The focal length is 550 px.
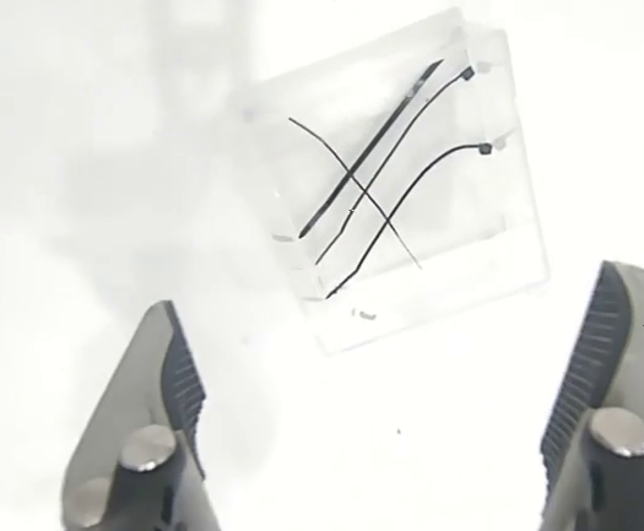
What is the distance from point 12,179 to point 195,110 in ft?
0.244

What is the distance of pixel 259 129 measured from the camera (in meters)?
0.212

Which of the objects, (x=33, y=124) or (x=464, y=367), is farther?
(x=464, y=367)

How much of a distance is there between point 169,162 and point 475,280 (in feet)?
0.452

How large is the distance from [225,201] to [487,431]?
18.3 cm

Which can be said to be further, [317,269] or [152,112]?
[317,269]

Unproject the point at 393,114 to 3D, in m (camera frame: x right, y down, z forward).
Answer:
(0.029, -0.057, 0.210)

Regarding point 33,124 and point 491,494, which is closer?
point 33,124

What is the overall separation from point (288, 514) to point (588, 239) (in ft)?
0.726

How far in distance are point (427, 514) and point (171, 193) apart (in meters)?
0.234

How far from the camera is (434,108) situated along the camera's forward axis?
208 millimetres

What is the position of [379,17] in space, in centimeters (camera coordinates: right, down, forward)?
(2.2, -8.6, 19.4)

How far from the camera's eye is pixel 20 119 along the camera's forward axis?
0.210 metres

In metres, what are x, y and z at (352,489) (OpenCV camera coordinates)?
(0.019, 0.128, 0.304)

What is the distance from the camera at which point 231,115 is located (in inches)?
8.26

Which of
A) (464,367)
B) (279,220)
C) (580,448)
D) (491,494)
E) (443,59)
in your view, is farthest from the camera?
(491,494)

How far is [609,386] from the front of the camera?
0.278 feet

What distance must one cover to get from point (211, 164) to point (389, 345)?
0.115 m

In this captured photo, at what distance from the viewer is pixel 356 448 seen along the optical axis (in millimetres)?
289

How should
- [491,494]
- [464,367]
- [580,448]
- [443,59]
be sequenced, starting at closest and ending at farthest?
1. [580,448]
2. [443,59]
3. [464,367]
4. [491,494]

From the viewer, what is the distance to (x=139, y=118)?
8.26 inches

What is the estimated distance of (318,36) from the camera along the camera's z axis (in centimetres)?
19.7

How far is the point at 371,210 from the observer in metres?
0.227
